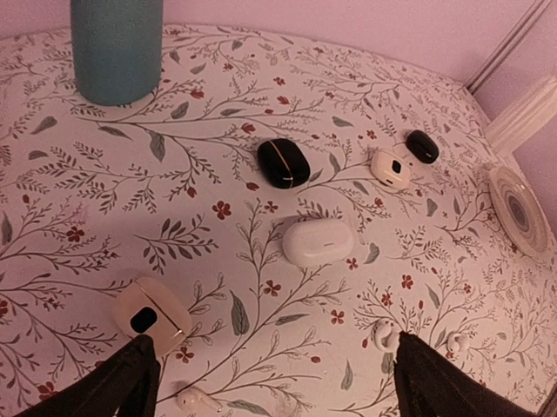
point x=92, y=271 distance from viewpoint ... 19.3 centimeters
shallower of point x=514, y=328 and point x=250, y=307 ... point x=250, y=307
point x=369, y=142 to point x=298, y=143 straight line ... 10.5 centimeters
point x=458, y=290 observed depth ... 29.5 centimeters
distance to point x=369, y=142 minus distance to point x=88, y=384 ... 30.8 centimeters
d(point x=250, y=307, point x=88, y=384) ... 16.8 centimeters
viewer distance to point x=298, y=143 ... 32.3 centimeters
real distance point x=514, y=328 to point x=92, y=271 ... 50.1 centimeters
